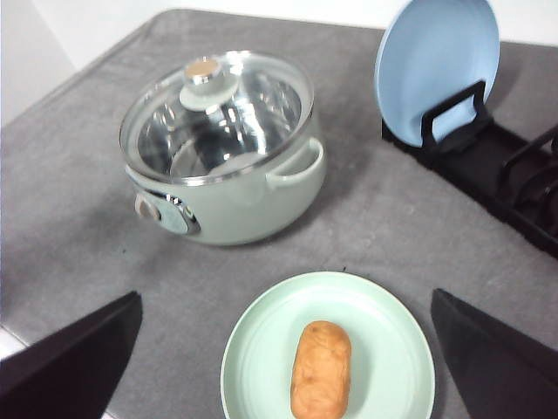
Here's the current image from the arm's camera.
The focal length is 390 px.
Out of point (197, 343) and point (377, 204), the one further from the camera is point (377, 204).
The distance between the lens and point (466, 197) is 19 inches.
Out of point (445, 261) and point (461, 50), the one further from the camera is point (461, 50).
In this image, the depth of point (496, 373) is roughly 3 inches.
